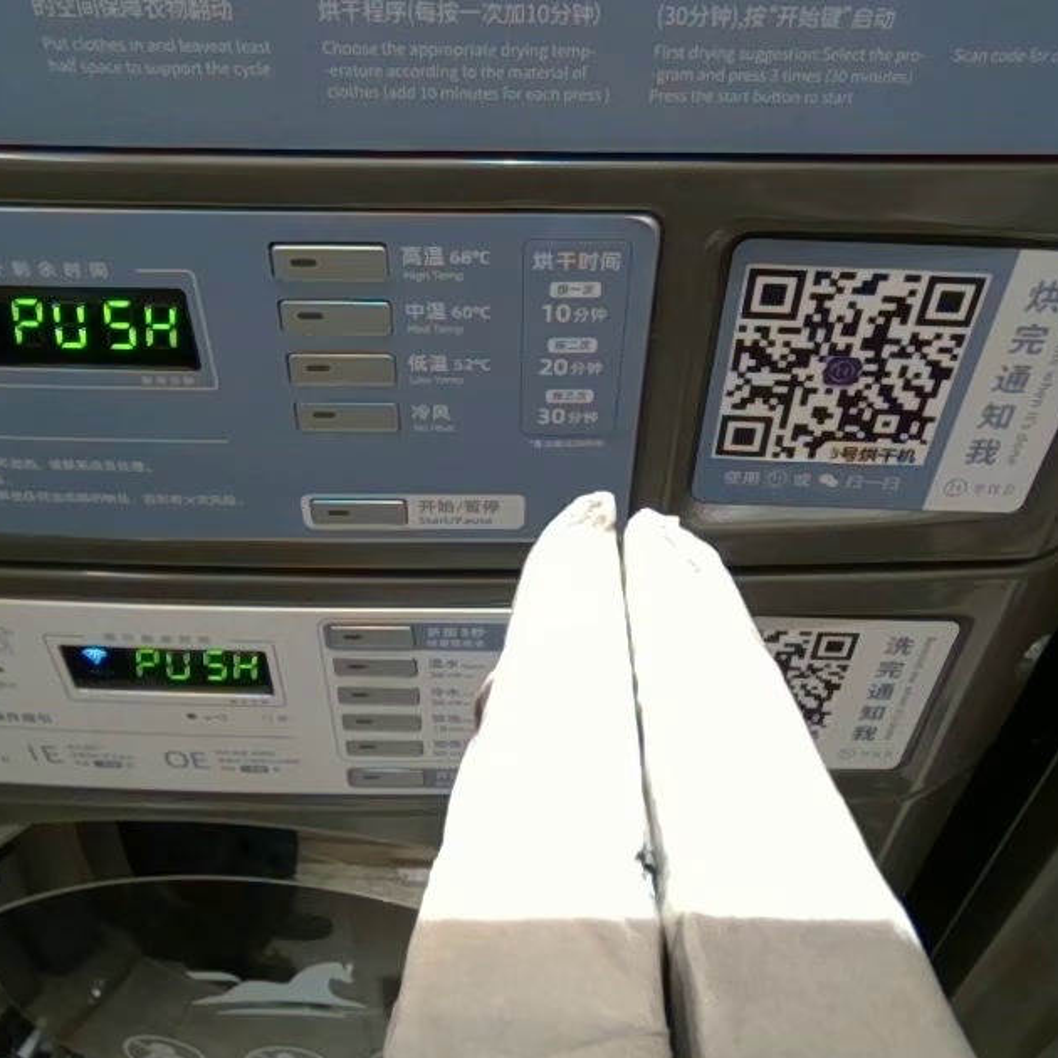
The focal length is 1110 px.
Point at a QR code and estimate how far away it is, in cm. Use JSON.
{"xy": [848, 333], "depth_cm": 28.3}
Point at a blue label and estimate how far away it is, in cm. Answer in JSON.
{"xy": [909, 78], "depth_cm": 23.1}
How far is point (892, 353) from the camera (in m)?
0.288
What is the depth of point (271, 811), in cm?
43.8
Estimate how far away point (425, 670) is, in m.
0.371
